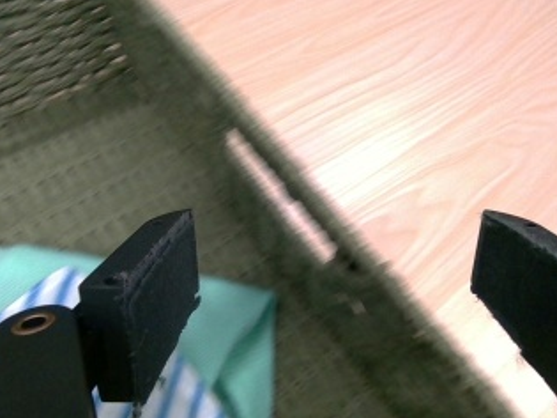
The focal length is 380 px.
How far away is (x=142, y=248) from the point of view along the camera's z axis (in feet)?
0.25

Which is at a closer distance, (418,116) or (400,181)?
(400,181)

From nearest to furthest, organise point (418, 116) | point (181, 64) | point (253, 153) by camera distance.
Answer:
point (253, 153)
point (181, 64)
point (418, 116)

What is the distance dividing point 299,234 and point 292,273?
4.3 cm

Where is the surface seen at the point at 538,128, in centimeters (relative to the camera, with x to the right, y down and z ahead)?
(22.9, -7.1, 32.3)

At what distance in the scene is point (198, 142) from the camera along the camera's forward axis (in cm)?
23.9

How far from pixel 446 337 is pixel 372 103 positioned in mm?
240

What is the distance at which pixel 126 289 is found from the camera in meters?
0.07

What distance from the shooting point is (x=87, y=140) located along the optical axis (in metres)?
0.27

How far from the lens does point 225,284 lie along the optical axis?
0.22 metres

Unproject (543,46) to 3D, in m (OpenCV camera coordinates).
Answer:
(0.273, -0.167, 0.375)

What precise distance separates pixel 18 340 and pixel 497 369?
257 mm

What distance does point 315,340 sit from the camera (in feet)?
0.73

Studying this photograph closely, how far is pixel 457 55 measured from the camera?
1.170 ft

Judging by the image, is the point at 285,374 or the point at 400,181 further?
the point at 400,181

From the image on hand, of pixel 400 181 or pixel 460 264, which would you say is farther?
pixel 400 181

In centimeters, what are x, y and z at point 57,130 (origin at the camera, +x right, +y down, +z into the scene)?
(-15.5, -5.5, 27.6)

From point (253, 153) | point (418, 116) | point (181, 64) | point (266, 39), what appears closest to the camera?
point (253, 153)

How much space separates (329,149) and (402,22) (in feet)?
0.59

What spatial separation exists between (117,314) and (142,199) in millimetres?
202

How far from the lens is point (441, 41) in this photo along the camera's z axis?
0.36m

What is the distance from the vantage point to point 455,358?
0.382 feet

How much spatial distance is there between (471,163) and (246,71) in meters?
0.20
